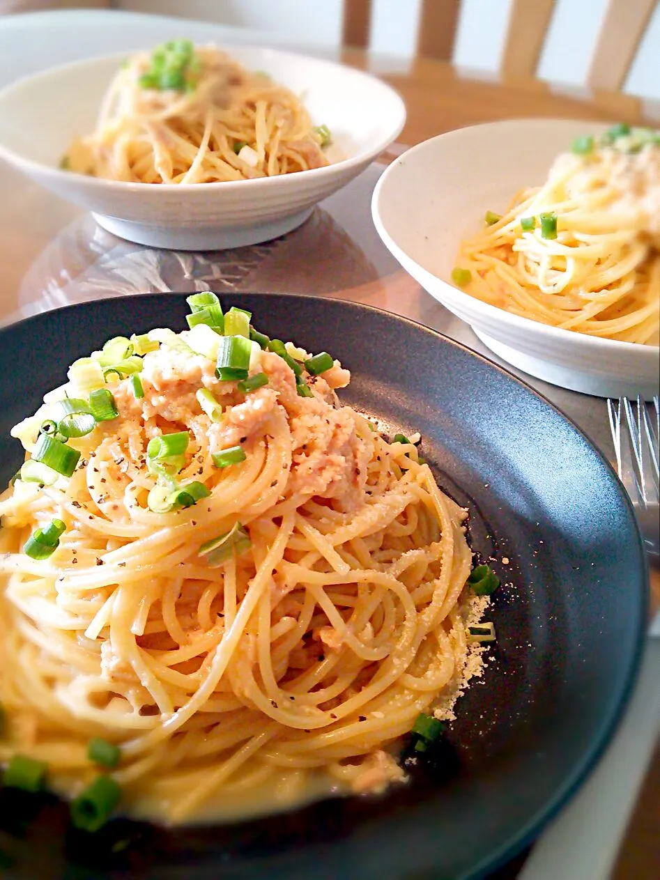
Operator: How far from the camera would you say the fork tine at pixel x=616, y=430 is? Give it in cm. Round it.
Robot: about 46 cm
